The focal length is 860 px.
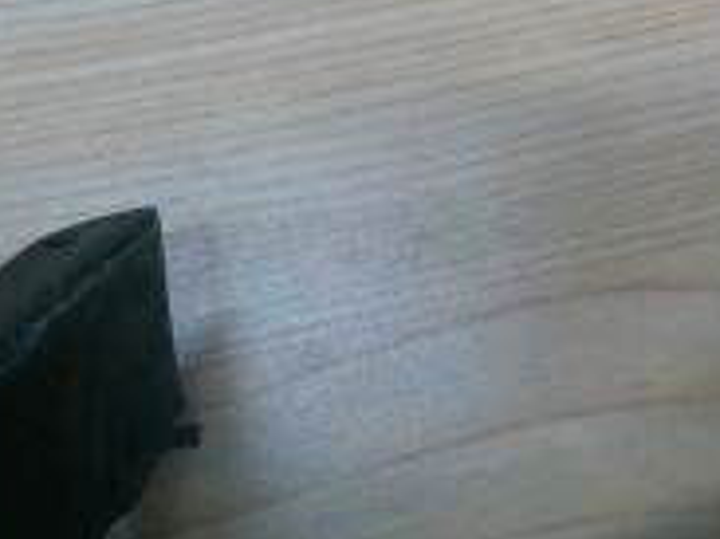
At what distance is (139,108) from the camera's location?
11.9 cm

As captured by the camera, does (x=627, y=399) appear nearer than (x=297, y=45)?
Yes

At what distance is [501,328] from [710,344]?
0.081ft

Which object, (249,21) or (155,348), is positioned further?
(249,21)

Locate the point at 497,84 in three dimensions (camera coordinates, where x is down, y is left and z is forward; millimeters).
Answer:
(-25, -19, 115)

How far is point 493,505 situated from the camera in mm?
93

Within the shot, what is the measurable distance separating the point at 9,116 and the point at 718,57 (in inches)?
3.82

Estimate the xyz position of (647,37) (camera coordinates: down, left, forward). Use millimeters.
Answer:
(-33, -41, 115)

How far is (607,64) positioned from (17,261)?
0.253 ft

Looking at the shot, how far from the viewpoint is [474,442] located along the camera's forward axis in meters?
0.096

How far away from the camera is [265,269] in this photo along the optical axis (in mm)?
107

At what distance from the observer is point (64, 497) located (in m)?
0.074

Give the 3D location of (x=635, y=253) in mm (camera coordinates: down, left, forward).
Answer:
(-2, -34, 103)

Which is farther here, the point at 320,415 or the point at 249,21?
the point at 249,21

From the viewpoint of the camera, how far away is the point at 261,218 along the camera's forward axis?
110 millimetres

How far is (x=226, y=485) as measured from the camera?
0.320ft

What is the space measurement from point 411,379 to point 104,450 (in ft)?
0.114

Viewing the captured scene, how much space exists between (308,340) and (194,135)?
0.109 feet

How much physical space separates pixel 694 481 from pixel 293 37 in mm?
79

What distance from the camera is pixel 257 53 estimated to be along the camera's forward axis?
12.1cm

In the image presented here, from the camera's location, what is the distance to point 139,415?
0.279ft
